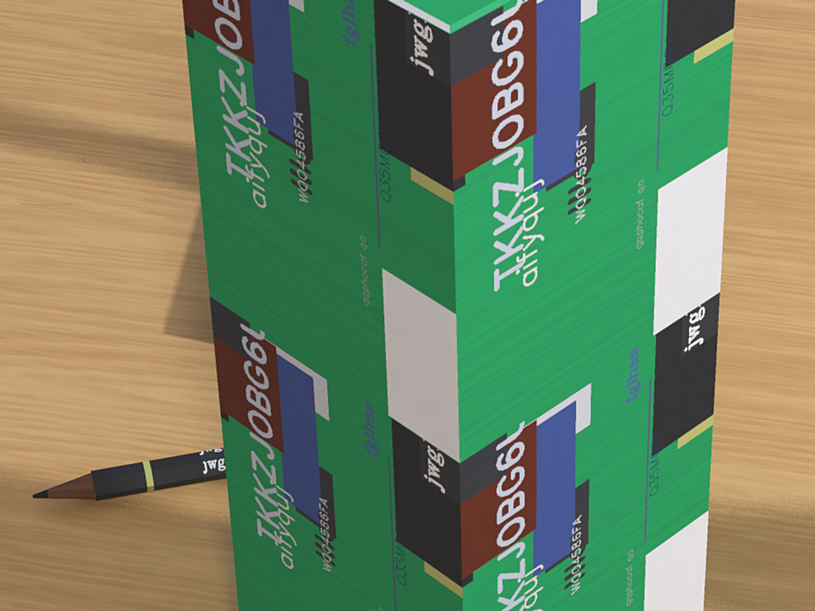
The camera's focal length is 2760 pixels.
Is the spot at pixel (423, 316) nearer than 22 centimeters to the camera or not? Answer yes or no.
no

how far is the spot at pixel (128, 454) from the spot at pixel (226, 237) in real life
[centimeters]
approx 18 centimeters

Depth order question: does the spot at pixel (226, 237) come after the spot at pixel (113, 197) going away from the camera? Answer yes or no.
no

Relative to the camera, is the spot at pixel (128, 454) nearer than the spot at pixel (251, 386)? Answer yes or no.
no

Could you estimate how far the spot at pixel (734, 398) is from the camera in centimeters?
The spot at pixel (734, 398) sits about 73 centimeters away.

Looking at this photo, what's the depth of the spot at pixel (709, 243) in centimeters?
54 centimeters or so.

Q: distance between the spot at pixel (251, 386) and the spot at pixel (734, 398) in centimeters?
My estimate is 20 centimeters.

